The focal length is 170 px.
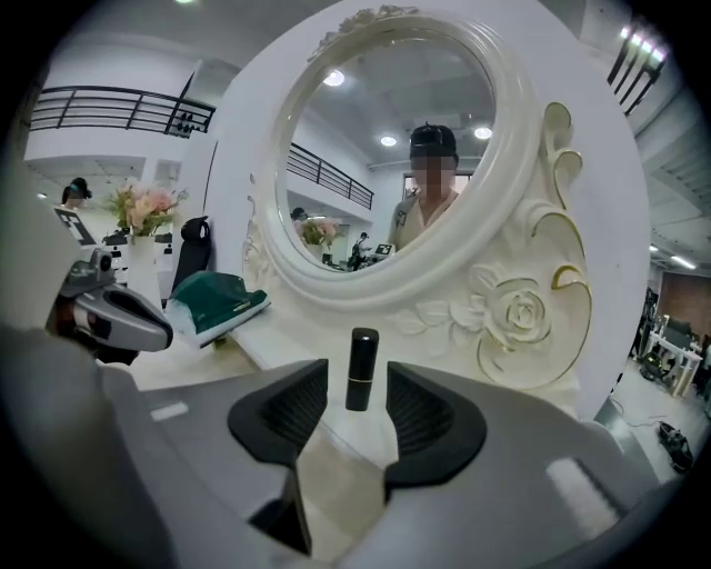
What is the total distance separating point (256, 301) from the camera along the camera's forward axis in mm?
264

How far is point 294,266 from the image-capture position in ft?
0.91

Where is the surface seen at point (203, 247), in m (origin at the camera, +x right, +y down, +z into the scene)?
(-0.860, -0.186, 0.727)

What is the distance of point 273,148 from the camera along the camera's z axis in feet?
1.09

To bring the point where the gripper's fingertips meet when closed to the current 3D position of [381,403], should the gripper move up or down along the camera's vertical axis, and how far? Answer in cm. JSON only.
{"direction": "down", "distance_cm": 6.2}

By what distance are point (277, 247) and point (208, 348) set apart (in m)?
0.27

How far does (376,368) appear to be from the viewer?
0.19 m

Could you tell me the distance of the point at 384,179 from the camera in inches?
188.50

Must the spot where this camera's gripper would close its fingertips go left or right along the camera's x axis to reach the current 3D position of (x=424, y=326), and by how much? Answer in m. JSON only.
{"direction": "right", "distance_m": 0.081}

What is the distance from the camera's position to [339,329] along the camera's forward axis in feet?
0.81

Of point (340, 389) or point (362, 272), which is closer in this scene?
point (340, 389)

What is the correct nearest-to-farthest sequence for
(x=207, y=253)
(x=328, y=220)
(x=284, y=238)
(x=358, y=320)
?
1. (x=358, y=320)
2. (x=284, y=238)
3. (x=328, y=220)
4. (x=207, y=253)

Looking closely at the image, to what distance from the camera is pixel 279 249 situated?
30.1cm

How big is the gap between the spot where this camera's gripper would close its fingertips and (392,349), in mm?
112

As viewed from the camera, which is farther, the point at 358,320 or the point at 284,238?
the point at 284,238

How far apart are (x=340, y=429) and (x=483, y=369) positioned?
148 mm

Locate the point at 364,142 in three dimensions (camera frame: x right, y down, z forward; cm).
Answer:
(16.6, -369.9, 375.0)

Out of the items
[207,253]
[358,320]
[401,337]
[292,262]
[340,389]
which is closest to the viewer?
[340,389]

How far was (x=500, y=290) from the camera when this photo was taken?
0.12m

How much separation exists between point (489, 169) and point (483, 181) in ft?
0.05

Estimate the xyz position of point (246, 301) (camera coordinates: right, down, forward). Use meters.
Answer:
(-0.183, 0.034, 0.241)

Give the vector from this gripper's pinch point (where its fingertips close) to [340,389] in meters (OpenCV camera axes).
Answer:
(-0.011, 0.055, 0.042)

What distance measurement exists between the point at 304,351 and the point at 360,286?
0.368ft

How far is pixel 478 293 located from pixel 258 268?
1.406 ft

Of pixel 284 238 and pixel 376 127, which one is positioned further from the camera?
pixel 376 127

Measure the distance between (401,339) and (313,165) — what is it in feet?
15.73

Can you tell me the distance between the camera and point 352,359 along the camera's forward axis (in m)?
0.13
